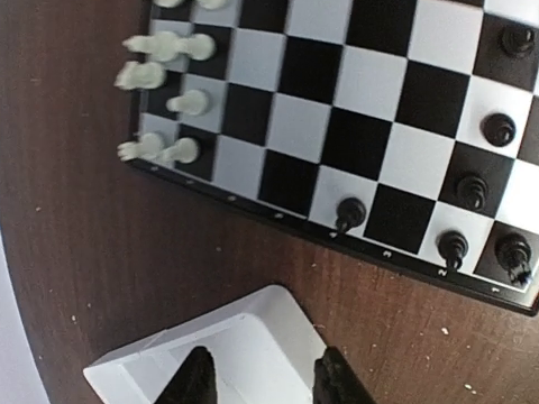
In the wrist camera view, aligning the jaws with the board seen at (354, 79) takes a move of 4.4 centimetres to the right and 5.3 centimetres up.
